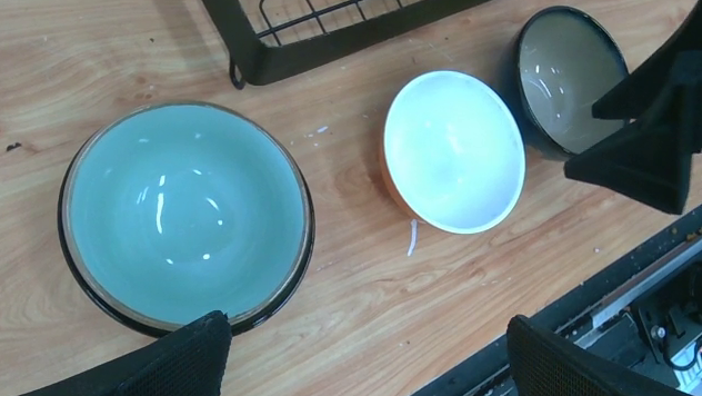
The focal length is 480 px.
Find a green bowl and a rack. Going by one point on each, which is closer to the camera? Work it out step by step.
Green bowl: at (188, 210), depth ~ 28.0 cm
Rack: at (289, 29), depth ~ 35.2 cm
Comparison: 28.0 < 35.2
Closer: green bowl
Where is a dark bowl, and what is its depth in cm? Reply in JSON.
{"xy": [564, 66], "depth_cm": 40.8}
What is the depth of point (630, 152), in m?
0.29
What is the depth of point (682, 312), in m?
0.49
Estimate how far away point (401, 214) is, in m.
0.38
